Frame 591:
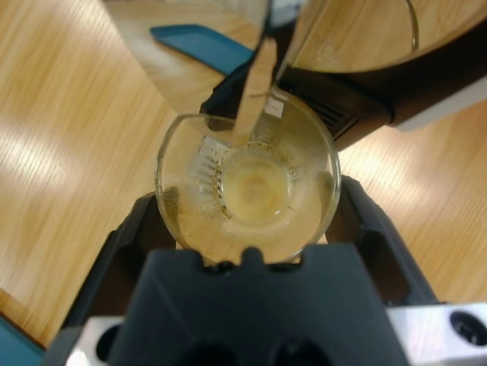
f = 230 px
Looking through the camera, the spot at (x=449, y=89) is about 5.0 cm away.
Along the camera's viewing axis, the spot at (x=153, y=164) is 19.9 cm out.
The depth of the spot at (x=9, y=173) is 21.0 cm.
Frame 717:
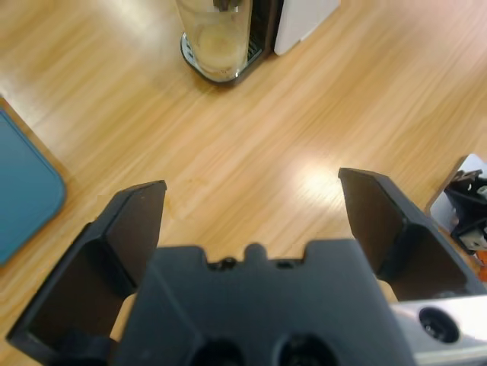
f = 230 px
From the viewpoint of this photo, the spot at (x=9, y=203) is 25.8 cm away.
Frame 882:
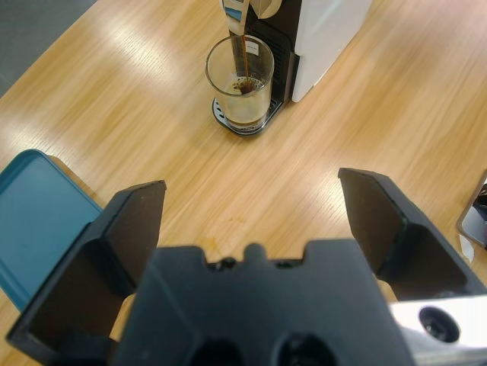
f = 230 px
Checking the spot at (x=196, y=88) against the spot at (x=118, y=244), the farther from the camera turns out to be the spot at (x=196, y=88).
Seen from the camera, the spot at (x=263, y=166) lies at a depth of 32.6 cm.
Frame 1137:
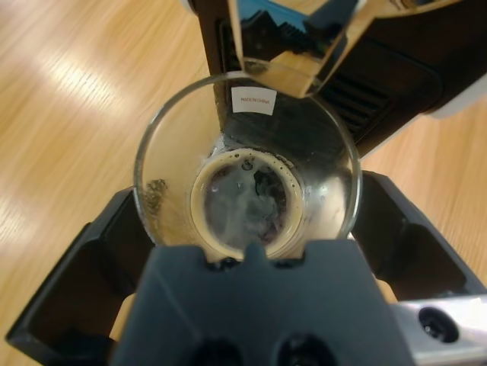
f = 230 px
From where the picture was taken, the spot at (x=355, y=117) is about 8.8 cm away.
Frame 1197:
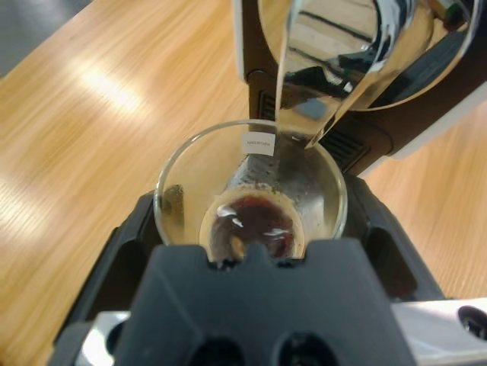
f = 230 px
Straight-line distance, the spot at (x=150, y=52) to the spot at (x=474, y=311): 35.2 cm.
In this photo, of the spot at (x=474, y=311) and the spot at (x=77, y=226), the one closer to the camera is the spot at (x=474, y=311).
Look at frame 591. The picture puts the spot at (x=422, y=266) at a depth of 18.5 cm.
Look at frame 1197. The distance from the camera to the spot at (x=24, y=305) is 19.3 cm.
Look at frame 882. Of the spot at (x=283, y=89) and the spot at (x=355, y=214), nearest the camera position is the spot at (x=355, y=214).
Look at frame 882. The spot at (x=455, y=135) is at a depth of 32.0 cm.
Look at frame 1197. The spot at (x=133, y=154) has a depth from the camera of 23.8 cm.
